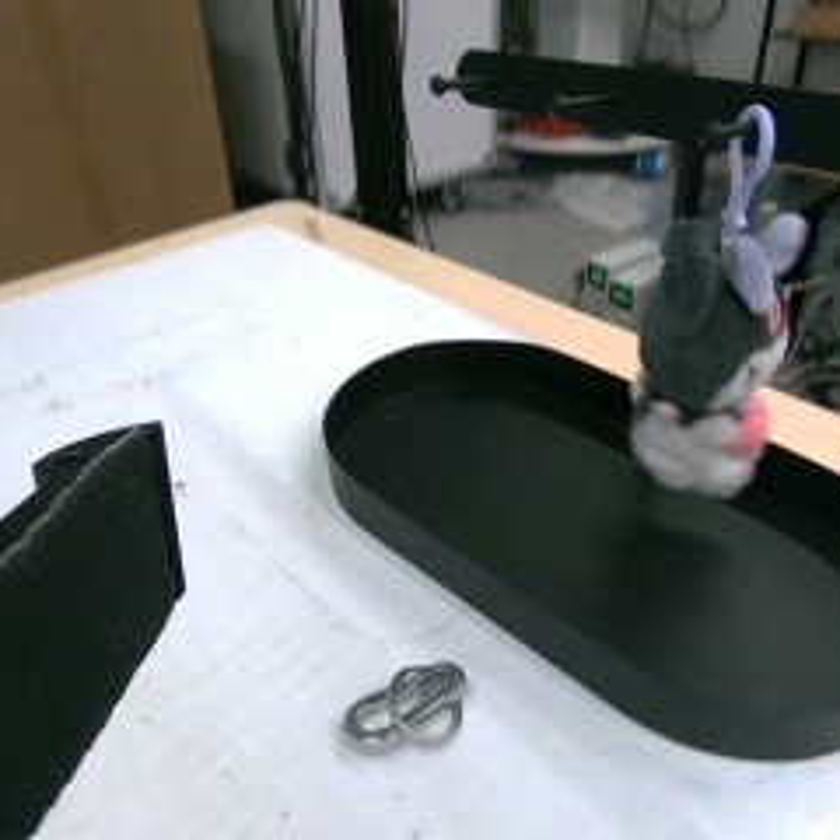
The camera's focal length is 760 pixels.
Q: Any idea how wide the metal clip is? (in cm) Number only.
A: 2.6
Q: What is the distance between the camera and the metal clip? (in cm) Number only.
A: 28.4
